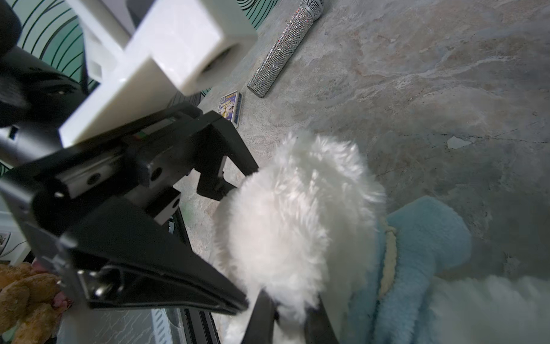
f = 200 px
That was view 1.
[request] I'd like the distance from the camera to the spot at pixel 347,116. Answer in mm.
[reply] 308
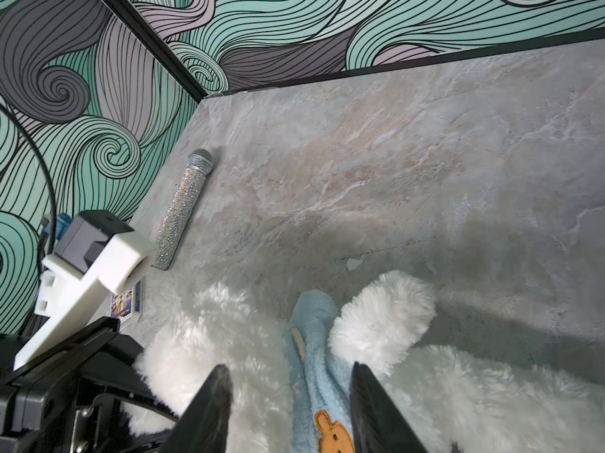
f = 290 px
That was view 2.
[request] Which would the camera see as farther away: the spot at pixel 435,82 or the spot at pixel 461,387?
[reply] spot at pixel 435,82
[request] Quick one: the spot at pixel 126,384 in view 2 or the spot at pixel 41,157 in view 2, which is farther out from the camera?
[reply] spot at pixel 41,157 in view 2
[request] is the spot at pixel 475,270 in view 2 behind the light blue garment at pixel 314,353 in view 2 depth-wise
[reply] Yes
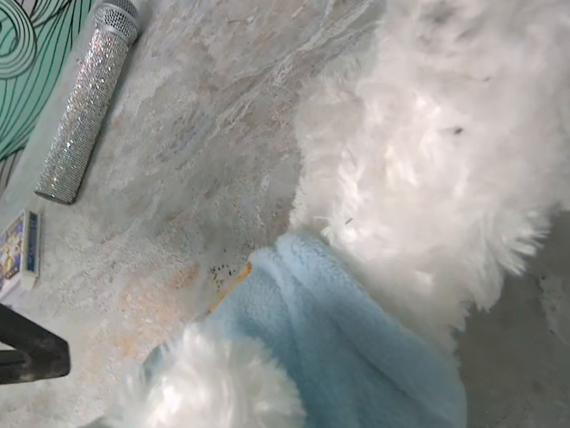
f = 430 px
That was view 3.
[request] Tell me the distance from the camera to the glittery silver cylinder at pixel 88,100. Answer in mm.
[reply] 449
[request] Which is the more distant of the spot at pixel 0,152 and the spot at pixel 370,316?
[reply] spot at pixel 0,152
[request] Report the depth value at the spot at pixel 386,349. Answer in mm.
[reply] 110
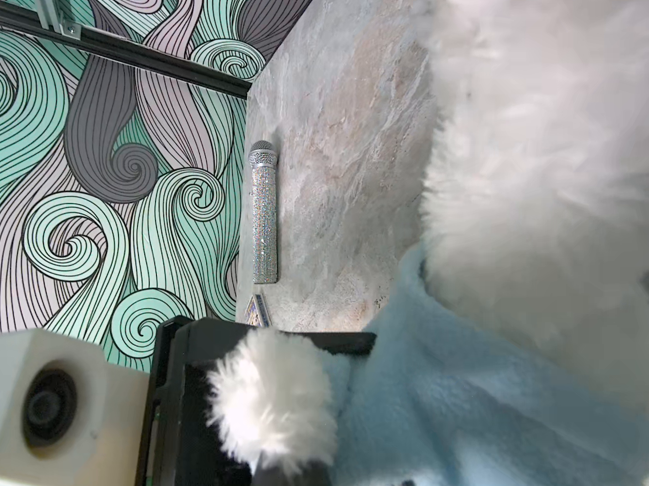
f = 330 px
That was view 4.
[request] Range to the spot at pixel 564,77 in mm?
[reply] 88
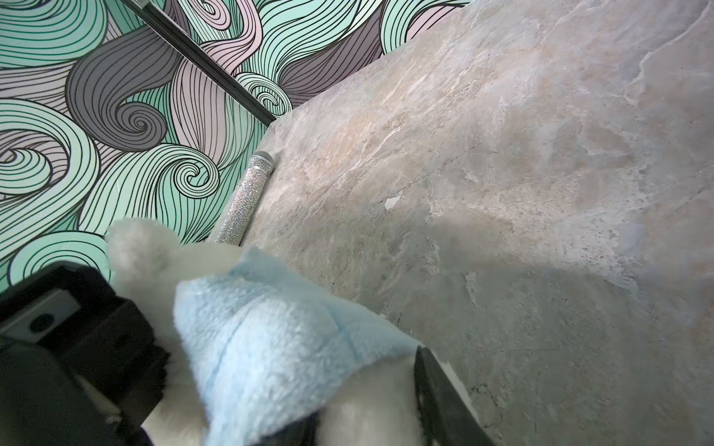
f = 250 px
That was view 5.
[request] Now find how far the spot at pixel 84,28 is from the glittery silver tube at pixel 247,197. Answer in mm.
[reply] 477
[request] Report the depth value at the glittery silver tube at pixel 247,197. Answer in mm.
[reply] 493
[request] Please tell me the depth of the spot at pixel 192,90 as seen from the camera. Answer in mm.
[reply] 653
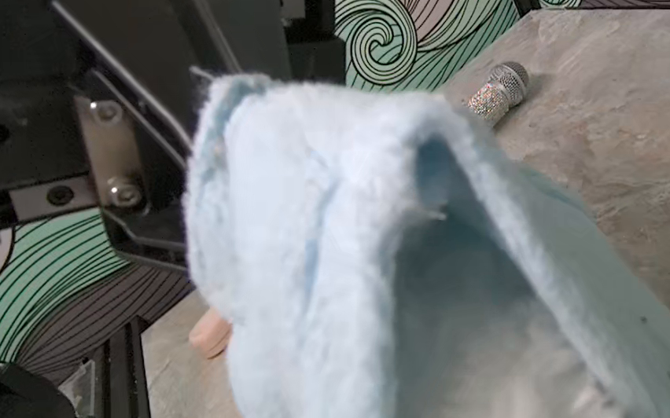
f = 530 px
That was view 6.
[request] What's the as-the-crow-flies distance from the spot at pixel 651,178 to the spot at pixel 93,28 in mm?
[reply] 410
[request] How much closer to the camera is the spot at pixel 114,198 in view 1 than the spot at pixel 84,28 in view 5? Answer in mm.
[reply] 428
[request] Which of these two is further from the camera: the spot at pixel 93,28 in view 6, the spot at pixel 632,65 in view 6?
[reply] spot at pixel 632,65 in view 6
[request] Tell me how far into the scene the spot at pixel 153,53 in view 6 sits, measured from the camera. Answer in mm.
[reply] 125
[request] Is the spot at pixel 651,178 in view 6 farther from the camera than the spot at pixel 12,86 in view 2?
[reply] No
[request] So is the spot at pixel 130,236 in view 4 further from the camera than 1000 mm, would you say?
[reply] No
